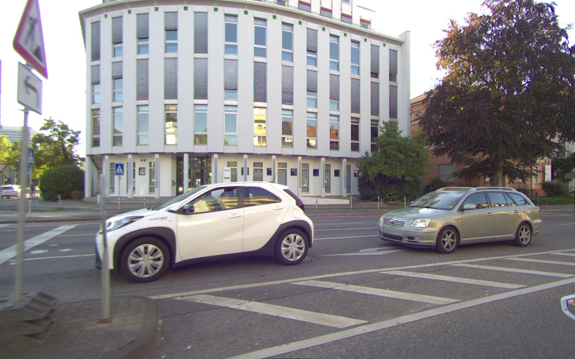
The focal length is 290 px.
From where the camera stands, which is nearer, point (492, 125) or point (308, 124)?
point (492, 125)

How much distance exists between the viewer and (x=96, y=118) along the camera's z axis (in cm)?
2650

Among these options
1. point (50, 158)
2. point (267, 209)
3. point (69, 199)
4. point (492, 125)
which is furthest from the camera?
point (50, 158)

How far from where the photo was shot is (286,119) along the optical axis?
2932 centimetres

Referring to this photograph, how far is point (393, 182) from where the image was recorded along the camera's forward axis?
84.3 ft

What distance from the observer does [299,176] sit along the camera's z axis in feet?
85.3

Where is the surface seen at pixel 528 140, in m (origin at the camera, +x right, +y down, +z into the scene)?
(17.87, -2.97, 22.09)

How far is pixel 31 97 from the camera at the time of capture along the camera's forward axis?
2.64m

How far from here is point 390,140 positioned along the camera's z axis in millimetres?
22408

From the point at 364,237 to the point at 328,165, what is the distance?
20.8 meters

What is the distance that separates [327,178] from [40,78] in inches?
1062

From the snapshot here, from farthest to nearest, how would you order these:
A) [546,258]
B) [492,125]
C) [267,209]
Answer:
[492,125] > [546,258] > [267,209]

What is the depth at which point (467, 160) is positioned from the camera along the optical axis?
29.6m

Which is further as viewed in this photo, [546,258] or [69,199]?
[69,199]

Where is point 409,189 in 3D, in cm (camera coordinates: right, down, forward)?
(1041, 63, 2553)

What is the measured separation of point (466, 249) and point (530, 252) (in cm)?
122

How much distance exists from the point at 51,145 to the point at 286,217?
48317mm

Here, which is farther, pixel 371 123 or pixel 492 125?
pixel 371 123

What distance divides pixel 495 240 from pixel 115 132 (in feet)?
87.6

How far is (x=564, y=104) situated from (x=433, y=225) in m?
22.2

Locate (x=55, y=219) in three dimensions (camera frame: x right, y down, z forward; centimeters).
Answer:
(-988, 152, 1243)

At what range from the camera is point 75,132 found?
140 feet

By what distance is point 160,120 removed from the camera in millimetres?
23838
